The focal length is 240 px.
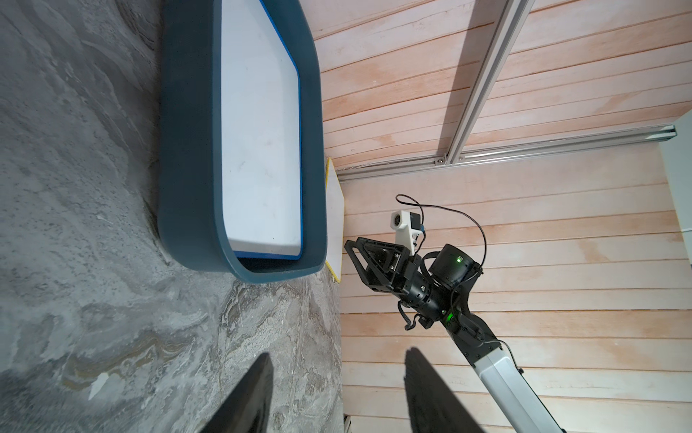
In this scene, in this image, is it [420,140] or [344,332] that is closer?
[420,140]

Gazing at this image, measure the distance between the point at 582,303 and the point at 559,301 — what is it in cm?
5.3

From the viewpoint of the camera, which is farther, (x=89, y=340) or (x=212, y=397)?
(x=212, y=397)

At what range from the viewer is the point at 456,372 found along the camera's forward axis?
70.3 cm

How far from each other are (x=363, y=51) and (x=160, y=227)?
426 mm

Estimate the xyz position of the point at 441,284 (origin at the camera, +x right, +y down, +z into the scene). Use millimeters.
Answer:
(170, 98, 405)

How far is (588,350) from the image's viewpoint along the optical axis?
64.4 cm

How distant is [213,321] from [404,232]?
1.007 feet

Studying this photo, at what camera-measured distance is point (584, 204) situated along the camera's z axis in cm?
70.1

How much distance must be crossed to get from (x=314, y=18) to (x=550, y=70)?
0.49 metres

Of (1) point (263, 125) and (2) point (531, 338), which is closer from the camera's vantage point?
(1) point (263, 125)

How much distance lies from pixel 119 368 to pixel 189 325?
0.180 feet

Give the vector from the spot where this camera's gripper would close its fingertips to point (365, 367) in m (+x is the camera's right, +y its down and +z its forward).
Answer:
(0.081, 0.377, 0.664)

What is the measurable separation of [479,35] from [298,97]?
0.33 metres

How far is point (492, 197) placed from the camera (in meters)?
0.76

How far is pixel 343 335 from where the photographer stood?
31.12 inches

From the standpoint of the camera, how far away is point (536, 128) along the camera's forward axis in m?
0.68

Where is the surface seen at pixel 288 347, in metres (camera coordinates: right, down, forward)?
(-0.081, 0.184, 0.381)

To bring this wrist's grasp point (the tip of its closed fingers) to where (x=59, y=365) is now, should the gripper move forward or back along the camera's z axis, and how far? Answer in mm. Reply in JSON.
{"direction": "forward", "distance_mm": 33}

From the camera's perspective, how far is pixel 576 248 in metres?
0.69

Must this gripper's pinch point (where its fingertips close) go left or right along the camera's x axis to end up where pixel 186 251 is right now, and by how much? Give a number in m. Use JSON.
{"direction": "left", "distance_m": 0.109}

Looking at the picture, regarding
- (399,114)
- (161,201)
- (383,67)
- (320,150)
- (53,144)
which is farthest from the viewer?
(399,114)

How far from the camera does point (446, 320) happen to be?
1.299ft

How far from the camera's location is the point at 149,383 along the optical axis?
0.564 ft

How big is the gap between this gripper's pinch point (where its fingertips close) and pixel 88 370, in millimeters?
156

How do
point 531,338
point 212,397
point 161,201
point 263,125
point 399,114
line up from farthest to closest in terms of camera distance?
point 531,338
point 399,114
point 263,125
point 212,397
point 161,201

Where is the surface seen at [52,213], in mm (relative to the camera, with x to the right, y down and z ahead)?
(-155, -5, 131)
